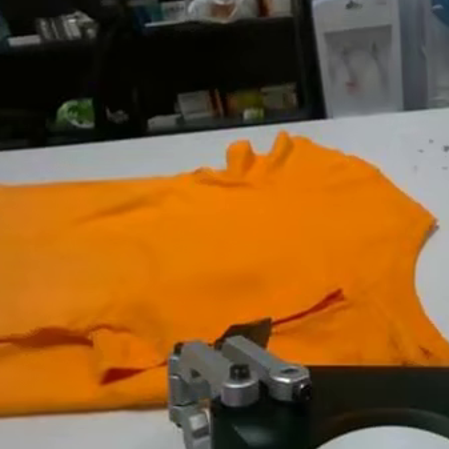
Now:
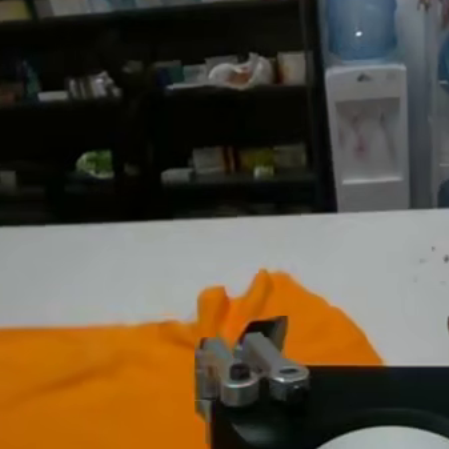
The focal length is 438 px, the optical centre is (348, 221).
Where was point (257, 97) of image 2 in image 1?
[242, 32]
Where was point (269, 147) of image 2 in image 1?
[257, 88]
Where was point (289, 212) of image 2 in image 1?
hidden
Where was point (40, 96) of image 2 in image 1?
[11, 41]
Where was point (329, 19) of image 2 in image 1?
out of view
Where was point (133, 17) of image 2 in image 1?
out of view
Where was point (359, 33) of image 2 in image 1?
out of view
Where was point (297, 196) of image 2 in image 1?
hidden
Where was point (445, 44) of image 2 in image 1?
out of view
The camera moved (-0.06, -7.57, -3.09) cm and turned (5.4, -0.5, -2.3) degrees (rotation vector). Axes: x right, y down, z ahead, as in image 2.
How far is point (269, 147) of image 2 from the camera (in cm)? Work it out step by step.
Same point in image 1: (257, 88)
Lens distortion: small
Without the rotation = (257, 88) rotated by (-5.4, 0.5, 2.3) degrees = (268, 129)
Parallax in y = 129 - 147 = -18 px
Pixels from centre = 129 - 221 = -92 px
Depth = (focal length * move down - pixels from centre * move ahead) / parallax = (438 * (-7.57) - (-92) * (-3.09)) / (-18) = (-3315.66 - 284.28) / (-18) = -3599.94 / (-18) = 200.0 cm
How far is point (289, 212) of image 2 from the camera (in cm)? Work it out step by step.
Same point in image 1: hidden, so can't triangulate
Depth ~ 210.7 cm
